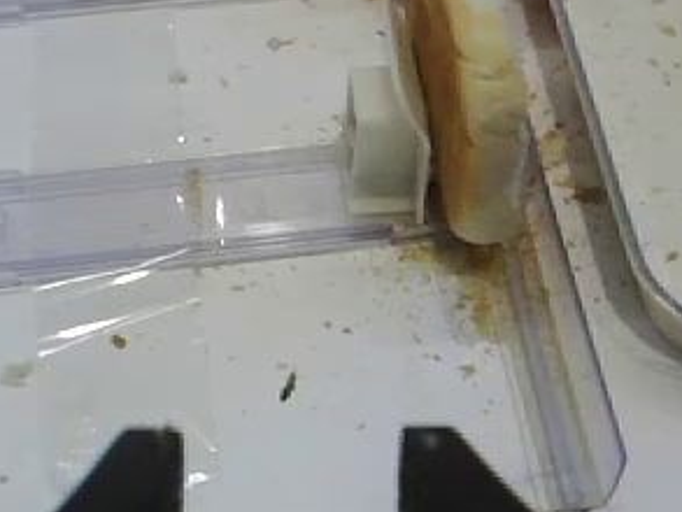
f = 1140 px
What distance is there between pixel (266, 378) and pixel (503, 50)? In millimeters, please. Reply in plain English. The vector from pixel (266, 378) to pixel (503, 50) has a length of 107 millimeters.
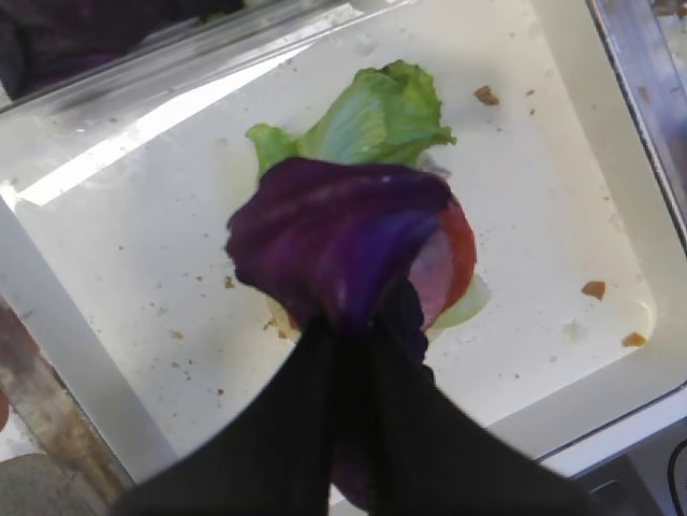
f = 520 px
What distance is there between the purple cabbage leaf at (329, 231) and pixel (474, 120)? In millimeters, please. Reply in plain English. The vector from the purple cabbage leaf at (329, 231) to pixel (474, 120) has a length of 136 millimeters.
